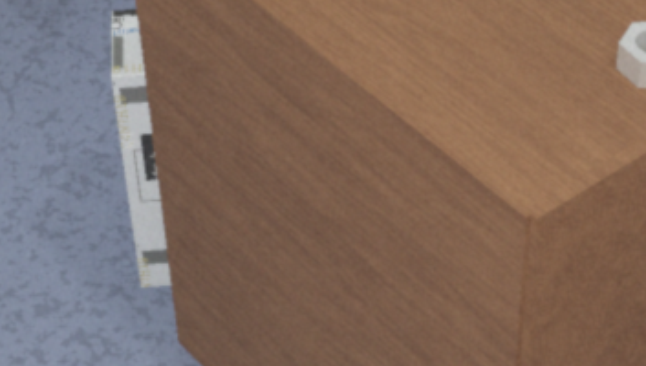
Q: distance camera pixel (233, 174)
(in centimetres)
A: 113 cm
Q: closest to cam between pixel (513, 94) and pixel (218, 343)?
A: pixel (513, 94)
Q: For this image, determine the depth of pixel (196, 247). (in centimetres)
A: 124 cm
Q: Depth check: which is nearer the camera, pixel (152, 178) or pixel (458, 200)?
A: pixel (458, 200)
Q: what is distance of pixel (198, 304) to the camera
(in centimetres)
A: 128 cm
